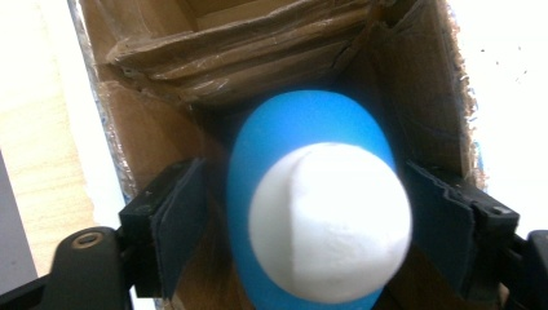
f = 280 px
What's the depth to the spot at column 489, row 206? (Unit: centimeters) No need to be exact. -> about 6 cm
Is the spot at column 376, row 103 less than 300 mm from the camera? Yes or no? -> yes
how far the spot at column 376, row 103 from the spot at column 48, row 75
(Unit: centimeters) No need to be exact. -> about 30 cm
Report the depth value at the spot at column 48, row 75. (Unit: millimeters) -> about 267 mm
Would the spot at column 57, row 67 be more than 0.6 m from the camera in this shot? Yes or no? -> no
